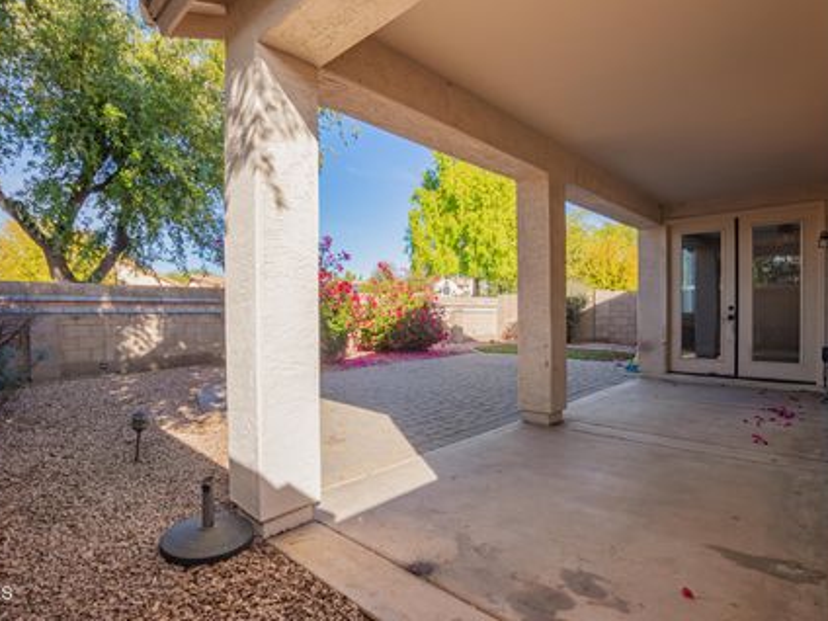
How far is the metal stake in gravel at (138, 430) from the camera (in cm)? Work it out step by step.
Endpoints: (142, 410), (133, 461)
Actual span ~ 38.5 cm
Span in pixels = sqrt((142 - 133)**2 + (461 - 410)**2) = 52 px
Focal length ~ 450 px
Depth = focal length * actual span / span in pixels = 450 * 38.5 / 52 = 333.2 cm
